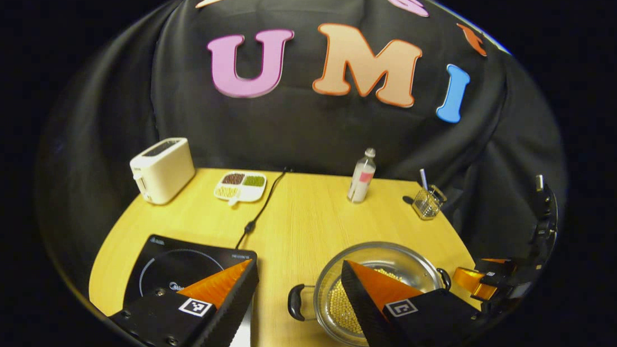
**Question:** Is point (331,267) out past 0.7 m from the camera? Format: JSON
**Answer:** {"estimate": false}

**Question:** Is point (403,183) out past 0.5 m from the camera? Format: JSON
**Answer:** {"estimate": true}

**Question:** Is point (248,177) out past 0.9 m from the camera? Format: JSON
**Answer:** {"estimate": false}

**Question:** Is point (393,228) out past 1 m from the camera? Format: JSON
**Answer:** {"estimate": false}

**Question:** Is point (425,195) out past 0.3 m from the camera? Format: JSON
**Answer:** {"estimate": true}

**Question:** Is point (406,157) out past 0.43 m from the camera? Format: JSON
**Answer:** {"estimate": true}

